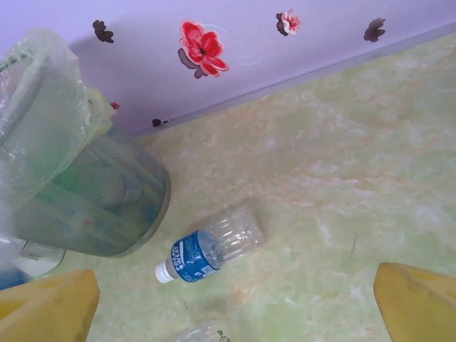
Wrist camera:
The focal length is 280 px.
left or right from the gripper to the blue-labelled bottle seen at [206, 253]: Left
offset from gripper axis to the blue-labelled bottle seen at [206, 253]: 32 mm to the left, 178 mm down
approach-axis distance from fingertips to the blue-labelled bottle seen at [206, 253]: 217 mm
